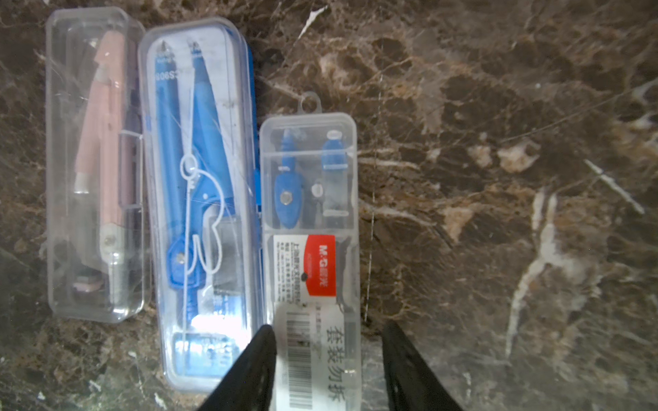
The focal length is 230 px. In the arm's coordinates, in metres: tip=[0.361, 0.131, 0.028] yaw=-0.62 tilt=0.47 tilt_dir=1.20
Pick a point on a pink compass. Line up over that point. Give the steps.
Pink compass: pixel (94, 163)
Going straight down, the gripper lands at: (329, 335)
Gap right in the image ≈ -0.120 m
Gap up in the image ≈ 0.069 m
Image right, in the arm's axes = (cos(yaw), sin(yaw)) = (cos(-0.62), sin(-0.62)) = (0.814, -0.581)
Image up, in the arm's axes = (-sin(yaw), cos(yaw)) = (0.581, 0.814)
Move = gap right × image right + gap up × image up = -0.120 × (0.814, -0.581) + 0.069 × (0.581, 0.814) = (-0.058, 0.126) m
New position = tip + move = (0.361, 0.131) + (-0.058, 0.126) = (0.303, 0.257) m
Length of the move = √((-0.058)² + 0.126²) = 0.139 m
Lined up before moving (within 0.02 m)? 0.139 ≥ 0.02, so no
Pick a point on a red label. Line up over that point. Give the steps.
Red label: pixel (321, 266)
Going straight down, the gripper lands at: (329, 335)
Gap right in the image ≈ -0.003 m
Gap up in the image ≈ 0.028 m
Image right, in the arm's axes = (cos(yaw), sin(yaw)) = (cos(-0.62), sin(-0.62)) = (0.814, -0.581)
Image up, in the arm's axes = (-sin(yaw), cos(yaw)) = (0.581, 0.814)
Move = gap right × image right + gap up × image up = -0.003 × (0.814, -0.581) + 0.028 × (0.581, 0.814) = (0.014, 0.025) m
New position = tip + move = (0.361, 0.131) + (0.014, 0.025) = (0.375, 0.156) m
Length of the move = √(0.014² + 0.025²) = 0.029 m
Lined up before moving (within 0.02 m)? 0.029 ≥ 0.02, so no
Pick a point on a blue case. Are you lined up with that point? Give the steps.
Blue case: pixel (199, 199)
Going straight down, the gripper lands at: (329, 335)
Gap right in the image ≈ -0.059 m
Gap up in the image ≈ 0.053 m
Image right, in the arm's axes = (cos(yaw), sin(yaw)) = (cos(-0.62), sin(-0.62)) = (0.814, -0.581)
Image up, in the arm's axes = (-sin(yaw), cos(yaw)) = (0.581, 0.814)
Move = gap right × image right + gap up × image up = -0.059 × (0.814, -0.581) + 0.053 × (0.581, 0.814) = (-0.017, 0.077) m
New position = tip + move = (0.361, 0.131) + (-0.017, 0.077) = (0.344, 0.208) m
Length of the move = √((-0.017)² + 0.077²) = 0.079 m
Lined up (within 0.02 m)? 0.079 ≥ 0.02, so no
